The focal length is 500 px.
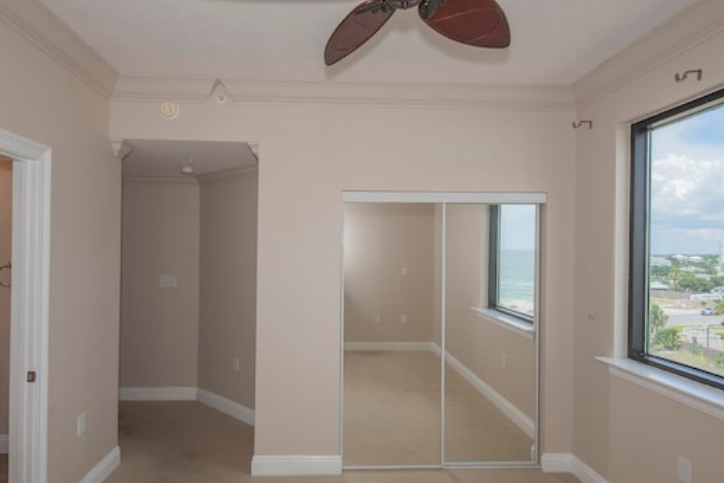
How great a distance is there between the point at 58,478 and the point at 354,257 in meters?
2.14

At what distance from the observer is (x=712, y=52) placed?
7.72 feet

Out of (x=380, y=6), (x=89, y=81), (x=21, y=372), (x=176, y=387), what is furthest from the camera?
(x=176, y=387)

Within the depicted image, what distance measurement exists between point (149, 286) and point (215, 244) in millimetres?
874

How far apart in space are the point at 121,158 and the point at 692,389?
362cm

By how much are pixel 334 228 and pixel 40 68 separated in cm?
188

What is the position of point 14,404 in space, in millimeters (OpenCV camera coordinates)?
(-1699, 797, 2393)

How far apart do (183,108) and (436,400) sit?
2638 millimetres

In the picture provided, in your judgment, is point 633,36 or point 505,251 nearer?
point 633,36

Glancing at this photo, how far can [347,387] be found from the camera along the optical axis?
3471mm

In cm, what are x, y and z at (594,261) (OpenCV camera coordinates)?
(149, 13, 328)

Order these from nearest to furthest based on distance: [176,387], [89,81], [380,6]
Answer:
[380,6], [89,81], [176,387]

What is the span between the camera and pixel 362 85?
11.2ft

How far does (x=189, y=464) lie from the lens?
346 centimetres

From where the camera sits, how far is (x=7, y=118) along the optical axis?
86.4 inches

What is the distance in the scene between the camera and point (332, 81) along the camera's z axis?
3.34m

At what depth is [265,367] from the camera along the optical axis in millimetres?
3379

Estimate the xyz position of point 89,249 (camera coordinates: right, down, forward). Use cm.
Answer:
(-165, 5, 300)

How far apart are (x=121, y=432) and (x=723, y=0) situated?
4.73 meters

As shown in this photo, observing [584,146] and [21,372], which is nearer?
[21,372]

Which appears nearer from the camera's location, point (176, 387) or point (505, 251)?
point (505, 251)

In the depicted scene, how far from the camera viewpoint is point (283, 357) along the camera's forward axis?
3.39 meters

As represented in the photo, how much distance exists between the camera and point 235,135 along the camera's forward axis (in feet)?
11.1
